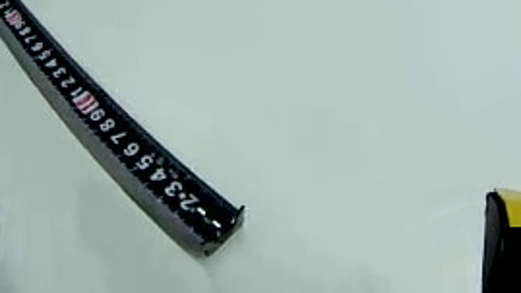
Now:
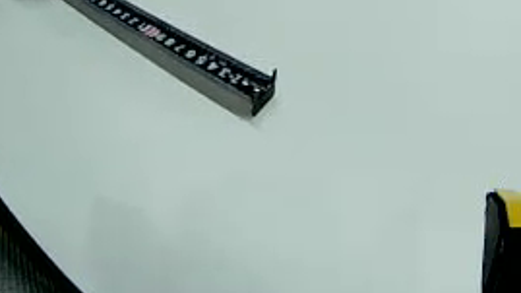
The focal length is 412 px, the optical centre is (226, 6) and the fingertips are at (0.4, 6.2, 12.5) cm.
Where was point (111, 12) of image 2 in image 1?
[43, 64]
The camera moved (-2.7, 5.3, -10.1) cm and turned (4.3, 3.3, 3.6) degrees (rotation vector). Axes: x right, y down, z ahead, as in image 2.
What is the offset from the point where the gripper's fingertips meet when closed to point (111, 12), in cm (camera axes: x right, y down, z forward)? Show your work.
Same point in image 1: (43, 64)
Lens distortion: large, but it mostly cancels out here
Without the rotation = (43, 64) rotated by (-4.3, -3.3, -3.6) degrees = (16, 111)
Disparity in y = 111 − 12 = 99 px
Pixels from centre = 111 − 6 = 105 px
Depth = (focal length × move down − pixels from centre × move ahead) ÷ disparity = (412 × 5.3 − 105 × (-10.1)) ÷ 99 = (2183.6 − (-1060.5)) ÷ 99 = 3244.1 ÷ 99 = 32.8 cm
Right of the camera ≈ -9.4 cm
Down from the camera ≈ 0.5 cm
From the fingertips = (right, down, depth) − fingertips = (-9.4, 0.5, 32.8) − (0.4, 6.2, 12.5) = (-9.8, -5.7, 20.3) cm
Is that point where the fingertips would close? no
